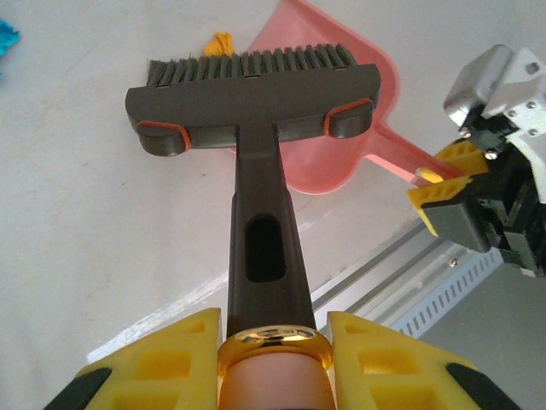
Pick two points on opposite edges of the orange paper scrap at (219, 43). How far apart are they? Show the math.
Physical span ≈ 2.0 cm
Edge pixels: (207, 43), (232, 43)
Apparent span = 232 − 207 = 25 px
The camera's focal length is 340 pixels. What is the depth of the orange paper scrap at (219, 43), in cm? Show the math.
Depth = focal length × physical span ÷ apparent span = 340 × 2.0 ÷ 25 = 27.2 cm
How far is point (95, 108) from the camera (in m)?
0.23
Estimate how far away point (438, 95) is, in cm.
36.5
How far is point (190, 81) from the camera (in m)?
0.20
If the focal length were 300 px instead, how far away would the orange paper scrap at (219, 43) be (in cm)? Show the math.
Depth = focal length × physical span ÷ apparent span = 300 × 2.0 ÷ 25 = 24.0 cm
